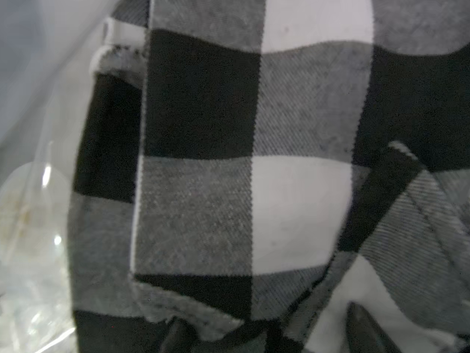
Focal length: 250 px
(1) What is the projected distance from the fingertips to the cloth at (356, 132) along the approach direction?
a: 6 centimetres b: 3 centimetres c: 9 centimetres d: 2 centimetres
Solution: b
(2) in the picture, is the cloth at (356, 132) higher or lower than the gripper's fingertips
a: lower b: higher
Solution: b
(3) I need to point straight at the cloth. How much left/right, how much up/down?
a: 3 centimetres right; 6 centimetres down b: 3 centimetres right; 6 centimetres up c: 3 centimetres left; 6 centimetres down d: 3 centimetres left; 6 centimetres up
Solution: b
